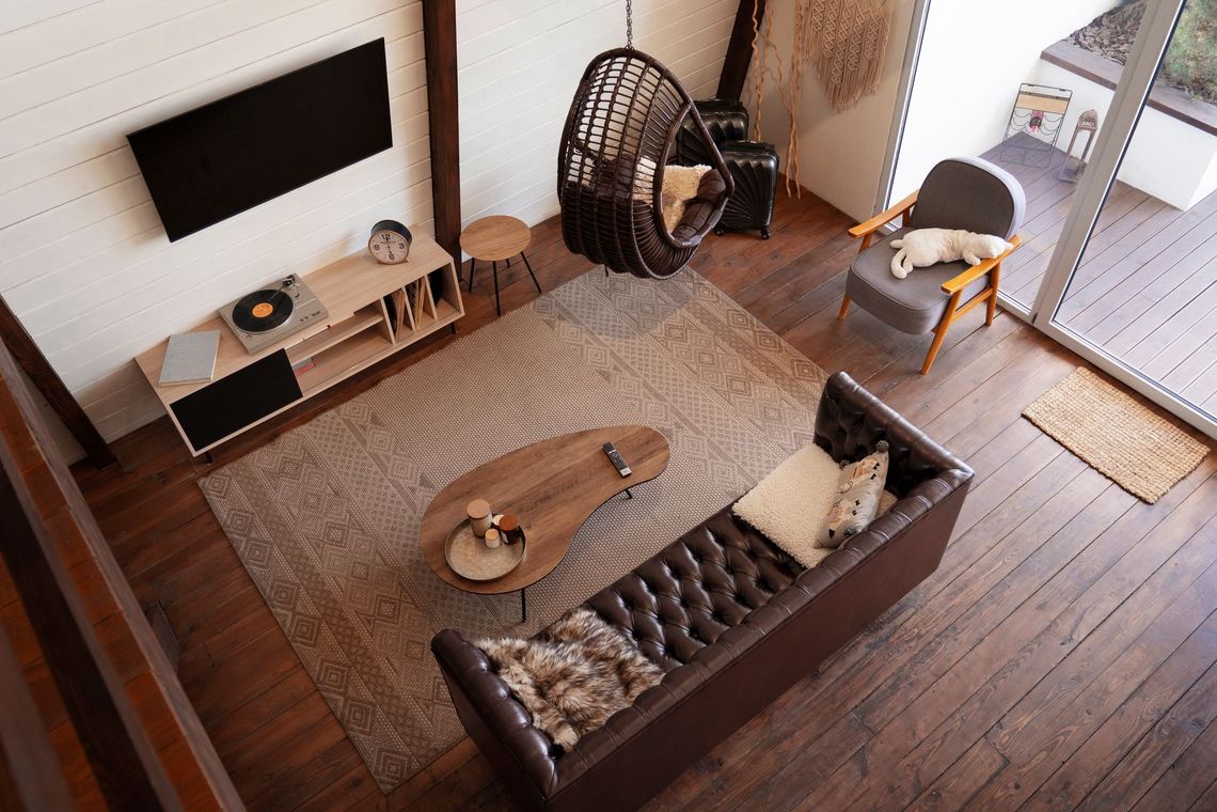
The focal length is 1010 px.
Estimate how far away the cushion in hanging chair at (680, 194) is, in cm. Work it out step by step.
Edge pixels: (705, 165), (667, 233)
Actual size ≈ 40.8 cm
Apparent size = √((705 - 667)² + (233 - 165)²) = 78 px
Depth = focal length · actual size / apparent size = 1010 · 40.8 / 78 = 528.3 cm
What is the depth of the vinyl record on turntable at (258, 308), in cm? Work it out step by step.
Edge pixels: (231, 321), (293, 300)
Actual size ≈ 30.3 cm
Apparent size = √((293 - 231)² + (321 - 300)²) = 65 px
Depth = focal length · actual size / apparent size = 1010 · 30.3 / 65 = 470.8 cm
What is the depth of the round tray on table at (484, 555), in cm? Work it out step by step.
Edge pixels: (446, 541), (521, 563)
Actual size ≈ 31.1 cm
Apparent size = √((521 - 446)² + (563 - 541)²) = 78 px
Depth = focal length · actual size / apparent size = 1010 · 31.1 / 78 = 402.7 cm
